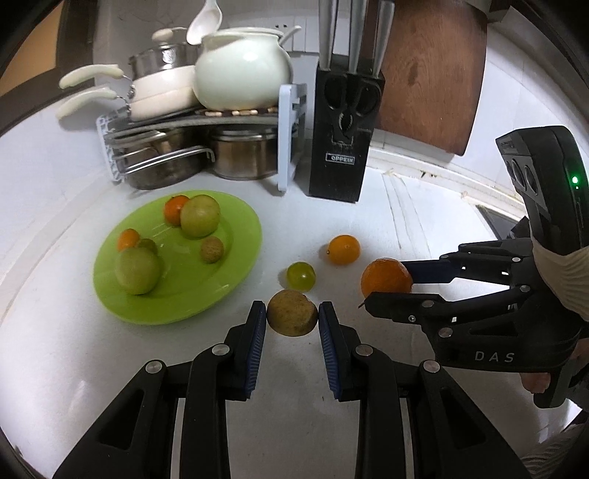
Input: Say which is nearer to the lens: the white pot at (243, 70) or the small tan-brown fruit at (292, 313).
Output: I'd say the small tan-brown fruit.
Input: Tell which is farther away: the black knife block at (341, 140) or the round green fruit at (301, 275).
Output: The black knife block, it's more distant.
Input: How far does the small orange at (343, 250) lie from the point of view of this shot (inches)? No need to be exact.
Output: I'd estimate 9 in.
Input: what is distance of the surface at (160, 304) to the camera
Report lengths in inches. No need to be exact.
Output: That's 7 in.
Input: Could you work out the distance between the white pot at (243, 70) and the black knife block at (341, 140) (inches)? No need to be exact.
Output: My estimate is 7 in.
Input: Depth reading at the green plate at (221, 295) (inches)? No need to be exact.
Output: Depth: 8 in.
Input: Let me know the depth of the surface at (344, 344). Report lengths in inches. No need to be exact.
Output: Roughly 3 in.
